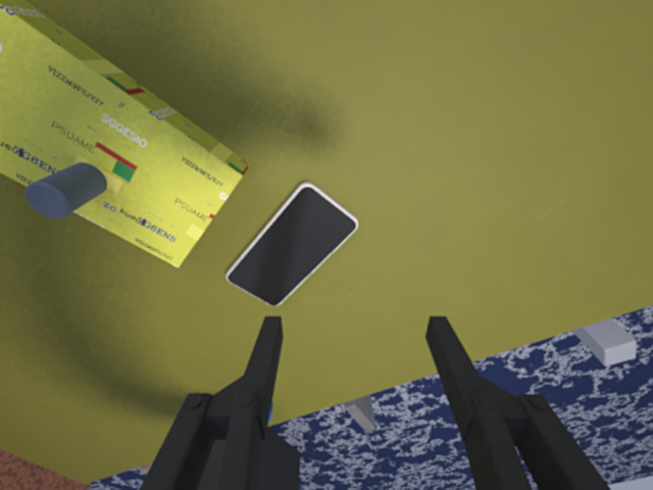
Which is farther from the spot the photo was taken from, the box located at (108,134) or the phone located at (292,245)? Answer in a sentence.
Of the box located at (108,134) and the phone located at (292,245), the more remote from the camera is the phone.
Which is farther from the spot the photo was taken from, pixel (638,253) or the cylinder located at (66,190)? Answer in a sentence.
Of pixel (638,253) and the cylinder located at (66,190), the more remote from the camera is pixel (638,253).
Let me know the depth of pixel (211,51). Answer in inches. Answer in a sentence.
Seen from the camera, pixel (211,51) lies at a depth of 8.8 inches.
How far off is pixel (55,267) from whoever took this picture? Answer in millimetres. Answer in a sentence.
The estimated depth of pixel (55,267) from the camera is 323 millimetres.
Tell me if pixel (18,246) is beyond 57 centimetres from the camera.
No.
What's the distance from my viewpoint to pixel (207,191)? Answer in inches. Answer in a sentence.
Relative to the camera, pixel (207,191) sits at a depth of 9.7 inches.
